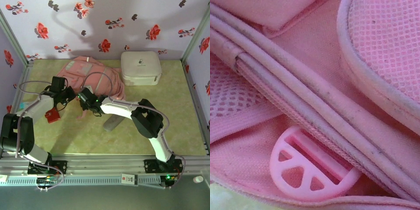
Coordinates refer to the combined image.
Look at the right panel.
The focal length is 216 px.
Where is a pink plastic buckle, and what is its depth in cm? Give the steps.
Pixel: (308, 171)
Edge pixels: (290, 197), (324, 150)
Apparent span = √((324 − 290)² + (197 − 150)²) = 58 px
Actual span ≈ 2.0 cm
Distance = focal length × actual span / apparent span = 216 × 2.0 / 58 = 7.4 cm
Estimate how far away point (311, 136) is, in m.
0.08
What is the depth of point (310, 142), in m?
0.08
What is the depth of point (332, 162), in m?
0.08
